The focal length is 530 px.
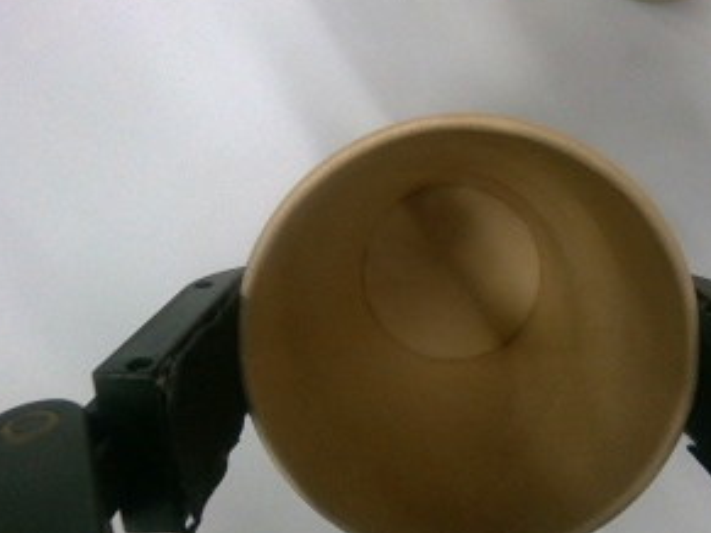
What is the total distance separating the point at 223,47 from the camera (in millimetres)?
167

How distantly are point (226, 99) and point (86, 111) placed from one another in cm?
4.6

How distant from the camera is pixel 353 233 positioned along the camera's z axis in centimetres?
13.2

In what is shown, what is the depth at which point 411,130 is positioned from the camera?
7.2cm

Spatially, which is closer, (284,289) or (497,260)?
(284,289)

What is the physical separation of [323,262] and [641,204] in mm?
65

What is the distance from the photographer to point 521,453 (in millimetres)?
99

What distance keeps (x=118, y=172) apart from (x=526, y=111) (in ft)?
0.428

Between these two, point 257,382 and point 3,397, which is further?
point 3,397

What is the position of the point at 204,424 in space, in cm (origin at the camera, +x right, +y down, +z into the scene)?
(-2.1, 2.2, 7.6)

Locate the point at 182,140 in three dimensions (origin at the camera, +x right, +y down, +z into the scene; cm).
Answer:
(-5.4, -4.0, 17.4)

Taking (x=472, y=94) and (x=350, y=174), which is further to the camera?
(x=472, y=94)

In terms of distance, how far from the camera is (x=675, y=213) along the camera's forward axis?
0.507 feet

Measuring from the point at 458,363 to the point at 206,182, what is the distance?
0.098 meters

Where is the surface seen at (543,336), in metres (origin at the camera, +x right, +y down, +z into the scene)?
(0.051, 0.019, 0.138)

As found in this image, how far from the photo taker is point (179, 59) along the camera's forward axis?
6.67 inches

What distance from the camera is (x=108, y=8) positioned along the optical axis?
0.558 feet

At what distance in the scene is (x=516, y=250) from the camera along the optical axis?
155 mm

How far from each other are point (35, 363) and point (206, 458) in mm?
148

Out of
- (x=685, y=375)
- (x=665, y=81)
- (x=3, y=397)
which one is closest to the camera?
(x=685, y=375)

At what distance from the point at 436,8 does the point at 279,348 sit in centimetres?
11.6

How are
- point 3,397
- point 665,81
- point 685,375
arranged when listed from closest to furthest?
point 685,375, point 665,81, point 3,397

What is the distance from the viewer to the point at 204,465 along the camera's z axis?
0.076 m
